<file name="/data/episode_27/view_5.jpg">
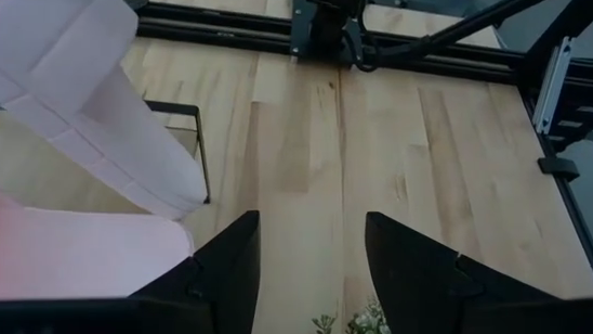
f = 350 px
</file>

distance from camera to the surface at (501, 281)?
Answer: 6.4 cm
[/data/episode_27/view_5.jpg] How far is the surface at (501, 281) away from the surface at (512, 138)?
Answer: 61.2 cm
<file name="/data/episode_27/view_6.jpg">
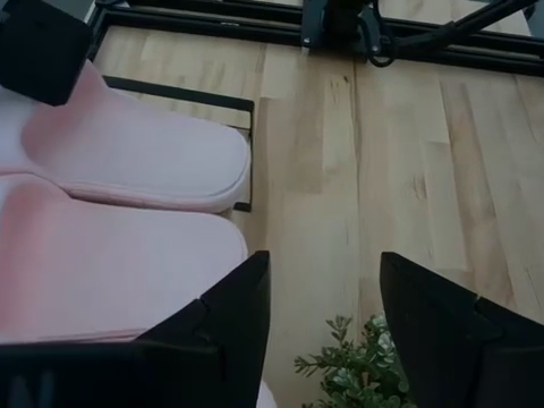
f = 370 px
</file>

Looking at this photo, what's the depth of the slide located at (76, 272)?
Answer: 22.6 cm
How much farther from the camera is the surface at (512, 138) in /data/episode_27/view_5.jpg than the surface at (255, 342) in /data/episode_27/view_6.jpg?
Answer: 50.2 cm
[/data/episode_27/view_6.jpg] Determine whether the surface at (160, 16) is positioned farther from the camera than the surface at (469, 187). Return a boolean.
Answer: true
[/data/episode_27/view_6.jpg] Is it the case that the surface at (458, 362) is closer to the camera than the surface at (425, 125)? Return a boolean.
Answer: true
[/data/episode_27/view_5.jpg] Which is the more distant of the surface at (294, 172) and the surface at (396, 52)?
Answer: the surface at (396, 52)
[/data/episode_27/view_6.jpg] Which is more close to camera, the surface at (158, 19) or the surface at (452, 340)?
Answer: the surface at (452, 340)
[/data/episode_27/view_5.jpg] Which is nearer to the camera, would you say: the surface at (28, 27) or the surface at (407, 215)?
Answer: the surface at (28, 27)
